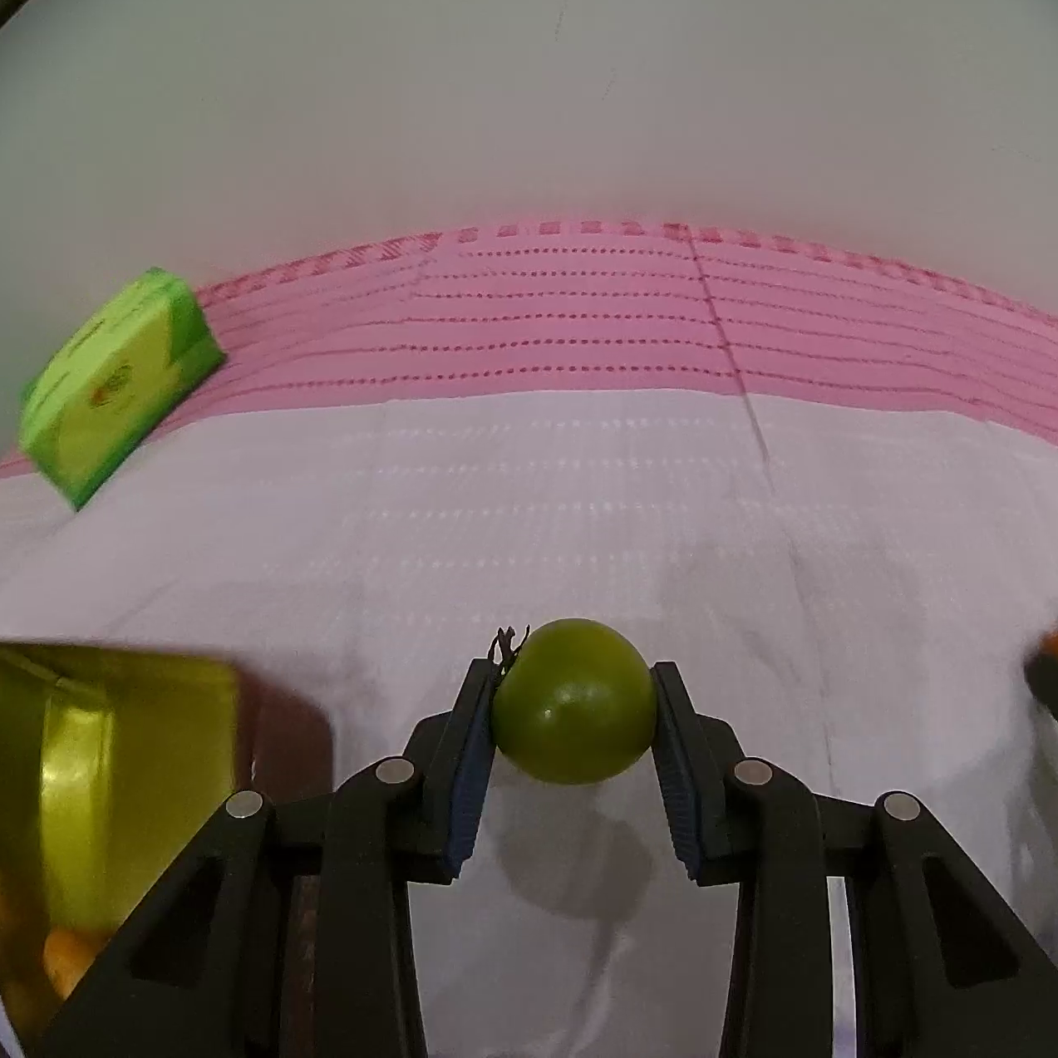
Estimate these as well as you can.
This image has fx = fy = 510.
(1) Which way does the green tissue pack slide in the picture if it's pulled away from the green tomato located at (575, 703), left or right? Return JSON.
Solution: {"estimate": "left"}
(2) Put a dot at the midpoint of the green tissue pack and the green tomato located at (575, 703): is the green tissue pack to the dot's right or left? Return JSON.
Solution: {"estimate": "left"}
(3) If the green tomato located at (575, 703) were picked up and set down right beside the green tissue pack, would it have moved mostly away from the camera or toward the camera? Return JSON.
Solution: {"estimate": "away from the camera"}
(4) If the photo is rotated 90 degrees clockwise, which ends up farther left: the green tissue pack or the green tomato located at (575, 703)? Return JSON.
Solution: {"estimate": "the green tomato"}
